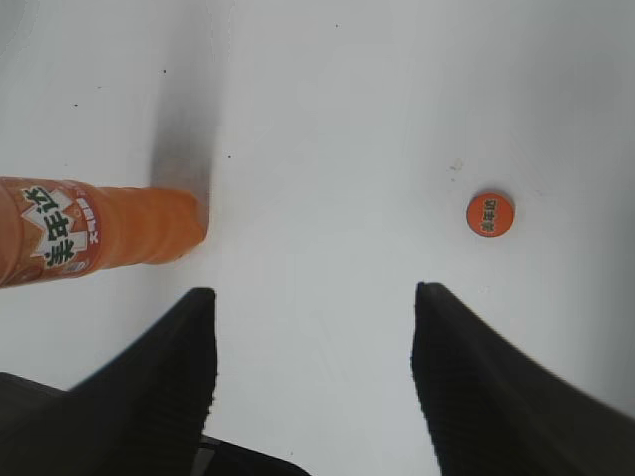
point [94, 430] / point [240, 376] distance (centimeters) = 36.4
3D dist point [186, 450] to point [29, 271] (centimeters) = 19.7
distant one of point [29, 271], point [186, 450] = point [29, 271]
